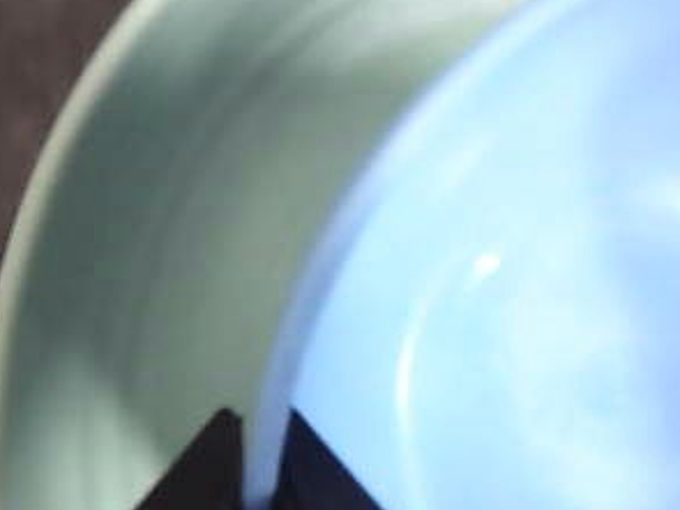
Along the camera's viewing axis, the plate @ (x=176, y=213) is 6 inches out.
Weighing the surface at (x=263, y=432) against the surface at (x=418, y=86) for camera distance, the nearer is the surface at (x=263, y=432).
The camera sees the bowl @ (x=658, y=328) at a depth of 7 inches.
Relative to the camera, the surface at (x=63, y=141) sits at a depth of 5 inches.
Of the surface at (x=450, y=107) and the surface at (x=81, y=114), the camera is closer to the surface at (x=450, y=107).
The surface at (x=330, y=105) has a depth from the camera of 7 inches.
